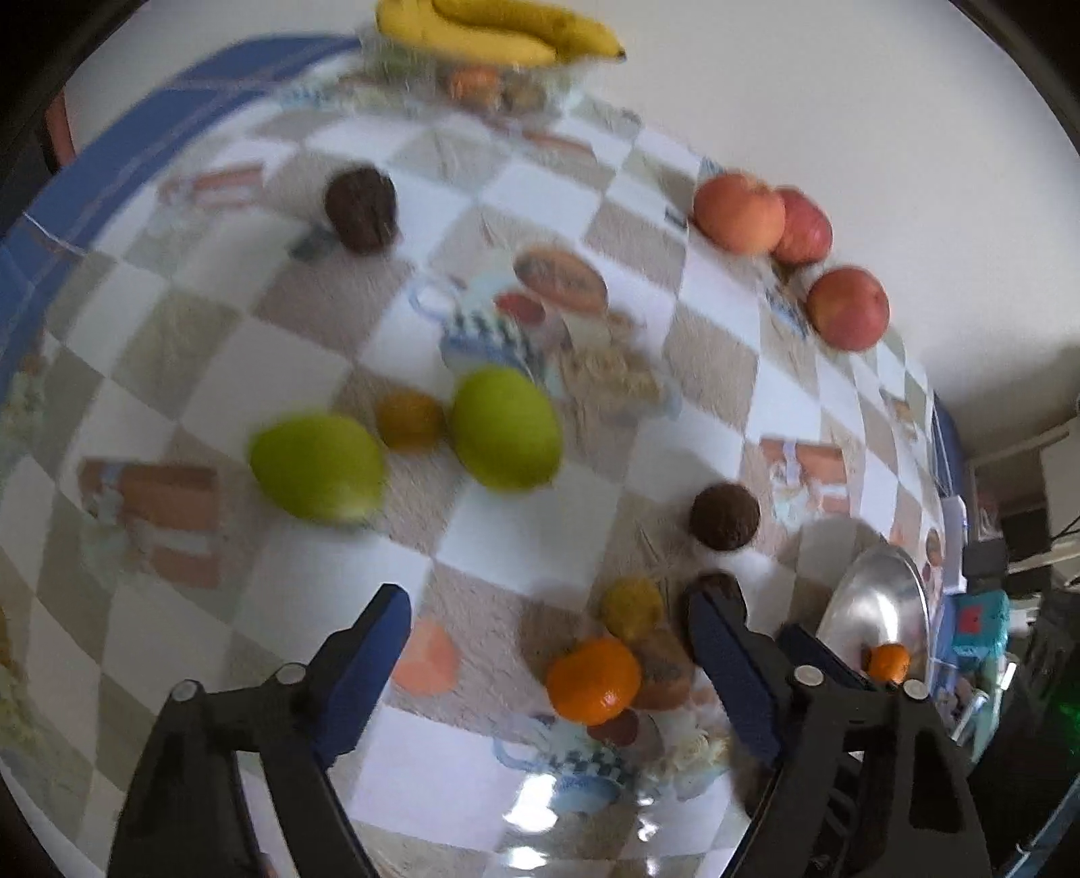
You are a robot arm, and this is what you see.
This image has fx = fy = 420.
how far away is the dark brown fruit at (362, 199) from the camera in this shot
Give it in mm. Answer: 152 millimeters
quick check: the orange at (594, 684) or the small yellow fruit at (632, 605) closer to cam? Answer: The orange
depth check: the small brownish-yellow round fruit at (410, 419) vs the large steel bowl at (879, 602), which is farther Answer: The large steel bowl
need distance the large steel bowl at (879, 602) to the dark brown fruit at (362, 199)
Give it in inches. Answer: 17.2 inches
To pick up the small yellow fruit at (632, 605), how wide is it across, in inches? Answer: 1.0 inches
